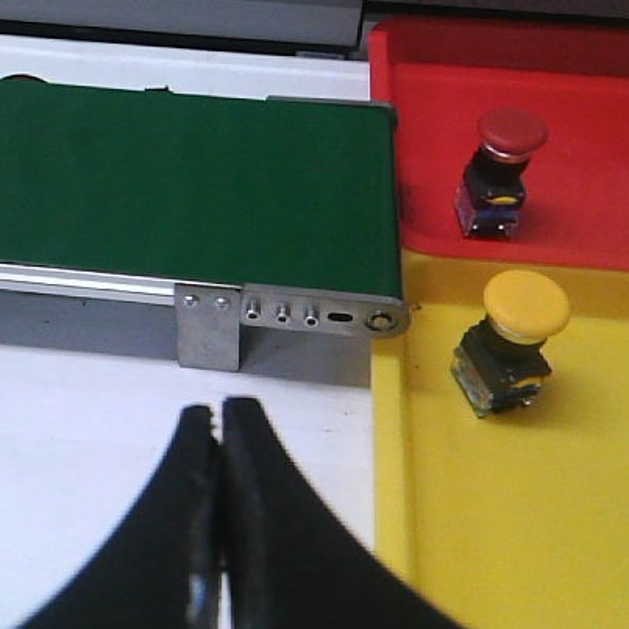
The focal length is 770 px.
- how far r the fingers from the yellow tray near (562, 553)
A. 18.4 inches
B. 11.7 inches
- B
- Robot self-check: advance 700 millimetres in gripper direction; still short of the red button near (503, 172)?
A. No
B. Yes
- A
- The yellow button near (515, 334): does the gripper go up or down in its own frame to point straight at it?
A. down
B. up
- A
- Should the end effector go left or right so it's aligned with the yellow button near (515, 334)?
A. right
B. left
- A
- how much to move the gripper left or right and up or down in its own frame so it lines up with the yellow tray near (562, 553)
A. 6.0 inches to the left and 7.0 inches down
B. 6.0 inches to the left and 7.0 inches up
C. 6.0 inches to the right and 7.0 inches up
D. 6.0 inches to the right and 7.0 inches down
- D
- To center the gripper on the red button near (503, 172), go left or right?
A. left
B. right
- B
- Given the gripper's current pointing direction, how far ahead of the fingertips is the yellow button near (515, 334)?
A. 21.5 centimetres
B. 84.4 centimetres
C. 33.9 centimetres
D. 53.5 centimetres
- A
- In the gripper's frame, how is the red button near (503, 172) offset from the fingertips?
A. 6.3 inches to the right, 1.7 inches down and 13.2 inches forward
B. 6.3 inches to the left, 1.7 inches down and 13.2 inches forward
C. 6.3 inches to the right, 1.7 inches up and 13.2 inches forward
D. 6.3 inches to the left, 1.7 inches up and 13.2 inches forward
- A
